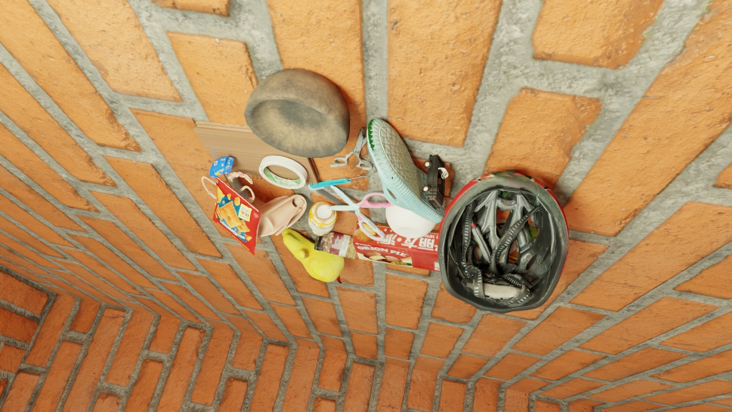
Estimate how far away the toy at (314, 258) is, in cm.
137.2
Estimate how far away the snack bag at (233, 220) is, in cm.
109.6
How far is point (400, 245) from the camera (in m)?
1.203
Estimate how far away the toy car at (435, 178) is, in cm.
89.6
